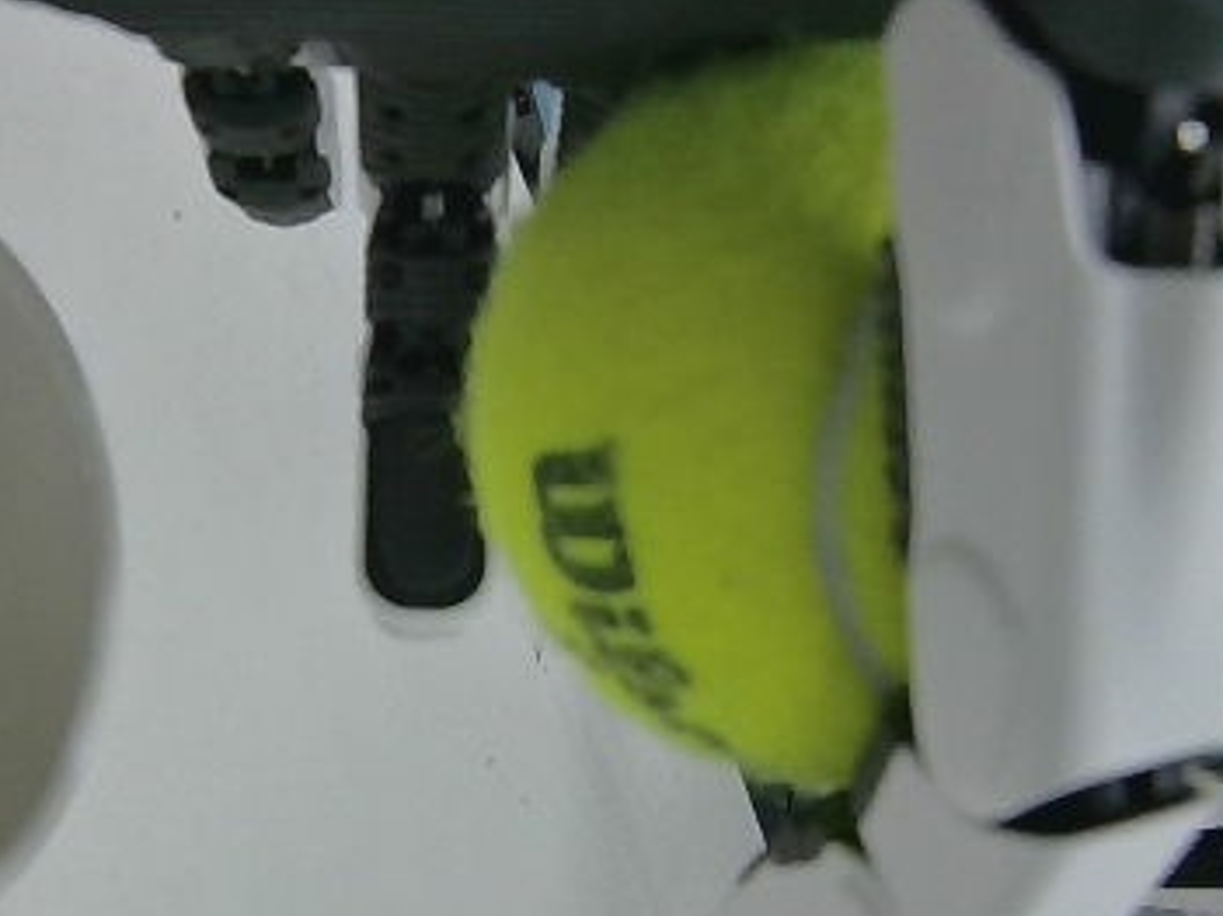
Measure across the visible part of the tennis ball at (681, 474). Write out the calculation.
Physical size ~ 4.5 cm
Opposite edges: (671, 85), (689, 746)
Size in pixels = sqrt((689 - 671)**2 + (746 - 85)**2) = 661 px
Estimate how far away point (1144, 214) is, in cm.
7.5
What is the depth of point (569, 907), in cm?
61.4
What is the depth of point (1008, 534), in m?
0.083
